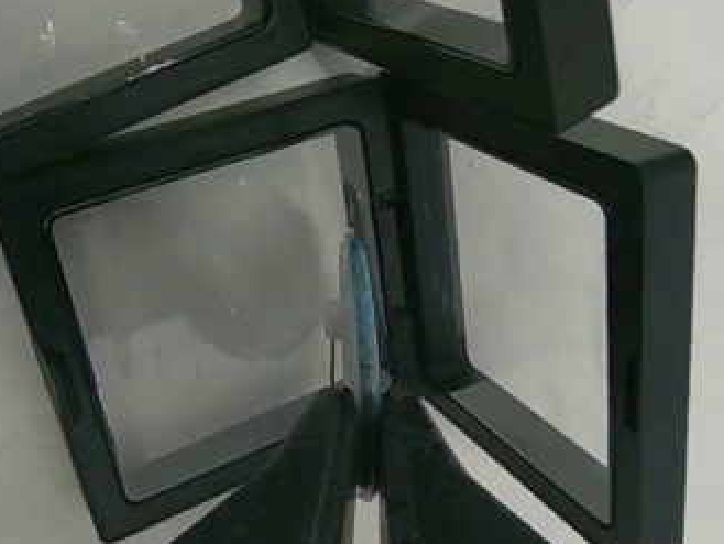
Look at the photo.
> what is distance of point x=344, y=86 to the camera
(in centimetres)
Close to 16.4 centimetres.
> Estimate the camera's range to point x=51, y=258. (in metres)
Close to 0.149 metres.
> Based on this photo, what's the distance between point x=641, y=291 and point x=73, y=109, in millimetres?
About 87 millimetres, straight-line.
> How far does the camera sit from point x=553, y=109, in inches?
Close to 4.2 inches.
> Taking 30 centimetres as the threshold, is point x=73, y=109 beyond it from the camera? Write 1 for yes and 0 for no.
0
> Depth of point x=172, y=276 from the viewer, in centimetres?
The depth is 16.7 centimetres.
